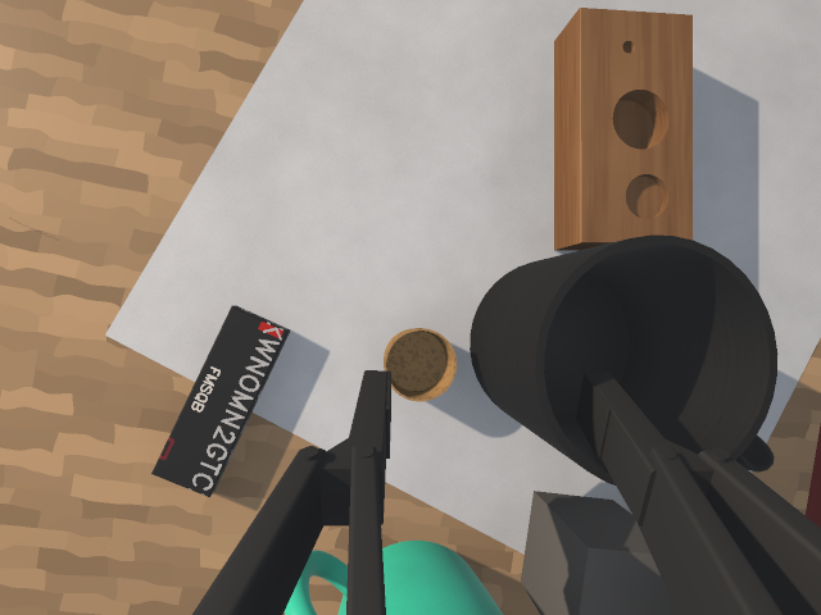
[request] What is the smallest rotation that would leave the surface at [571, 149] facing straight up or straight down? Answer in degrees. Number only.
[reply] 90
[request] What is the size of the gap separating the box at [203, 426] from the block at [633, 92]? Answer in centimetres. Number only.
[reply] 13.9
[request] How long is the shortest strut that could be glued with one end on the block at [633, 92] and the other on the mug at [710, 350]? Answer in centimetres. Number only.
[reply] 0.5
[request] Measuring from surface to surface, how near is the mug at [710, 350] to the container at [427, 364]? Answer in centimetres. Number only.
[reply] 1.2
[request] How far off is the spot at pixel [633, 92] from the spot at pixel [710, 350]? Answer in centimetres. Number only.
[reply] 12.4
